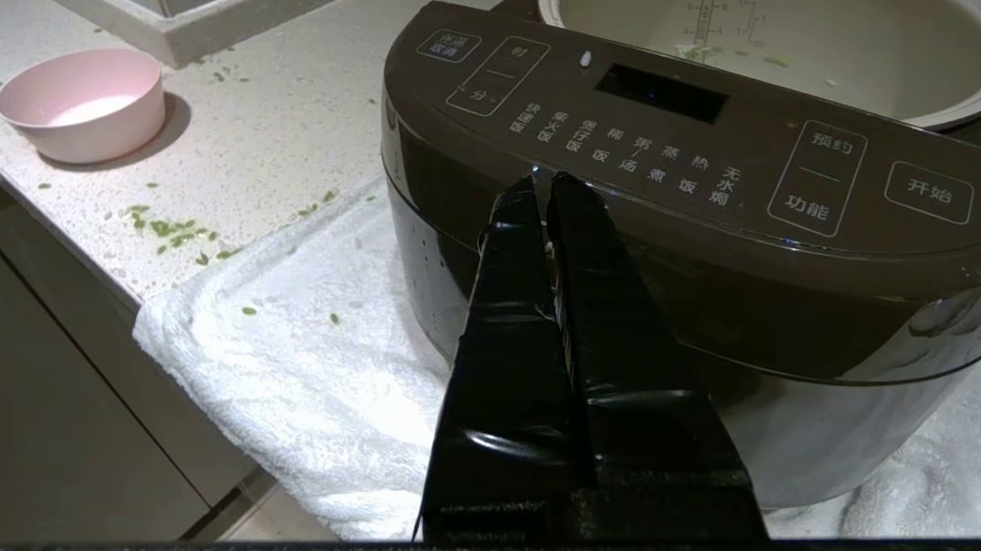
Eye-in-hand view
deeper object, the rice cooker at (867, 180) vs the pink bowl at (79, 102) ... pink bowl
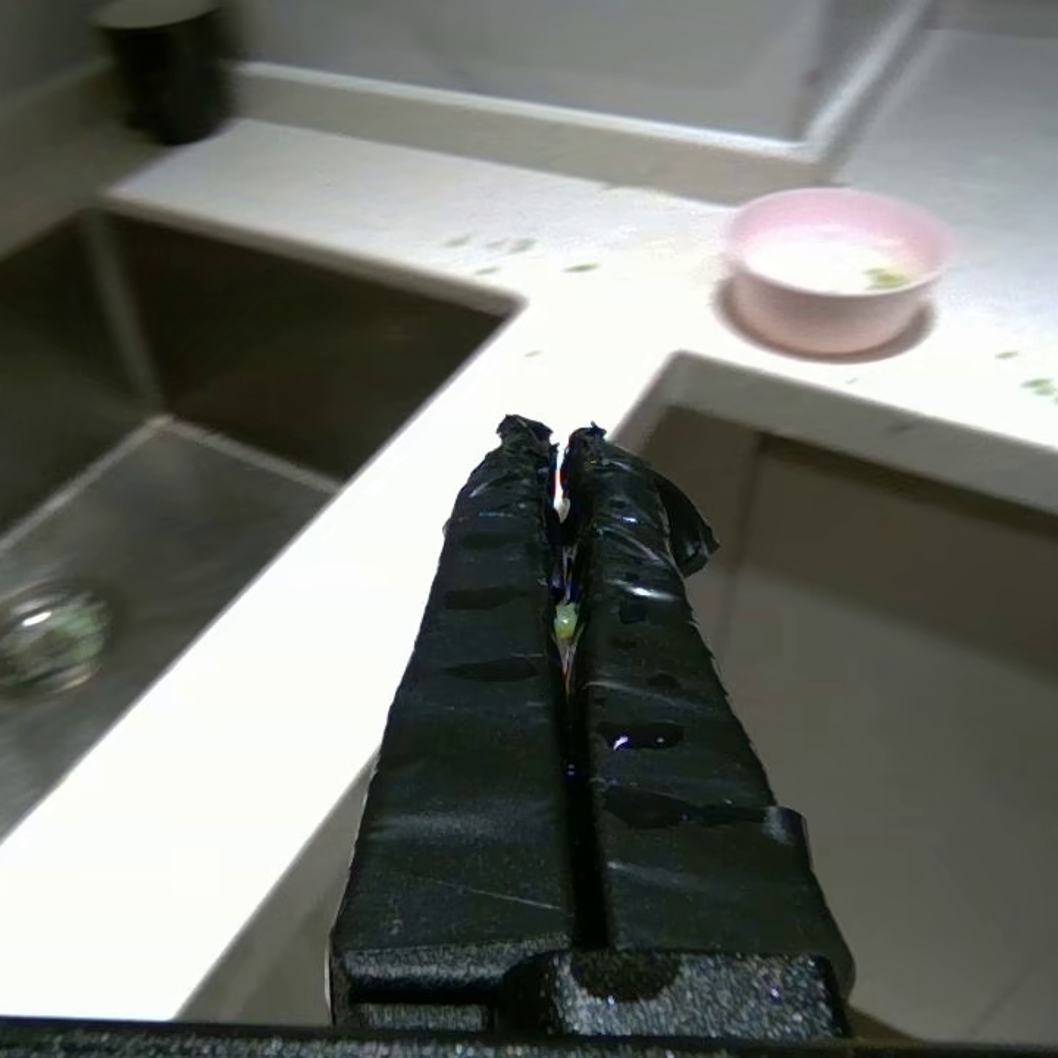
deeper object, the sink drain at (46, 641) vs the pink bowl at (836, 247) ... sink drain
